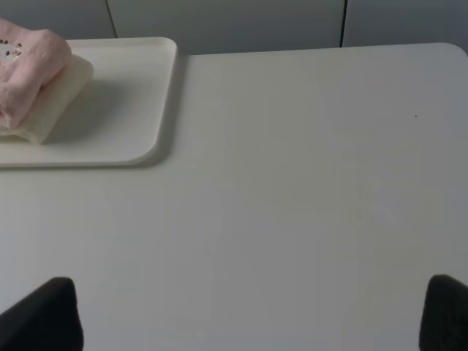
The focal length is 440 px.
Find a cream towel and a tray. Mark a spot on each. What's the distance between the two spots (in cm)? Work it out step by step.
Cream towel: at (62, 91), depth ≈ 53.7 cm
Tray: at (132, 102), depth ≈ 56.9 cm
Gap in the image plane ≈ 7.6 cm
Depth gap = 56.9 - 53.7 = 3.2 cm
Straight-line distance = √(gap in the image plane² + depth gap²) = √(7.6² + 3.2²) = 8.2 cm
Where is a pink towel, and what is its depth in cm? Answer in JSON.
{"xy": [22, 73], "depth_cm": 48.7}
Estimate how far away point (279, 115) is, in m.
0.54
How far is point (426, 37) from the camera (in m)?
0.70
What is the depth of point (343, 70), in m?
0.59
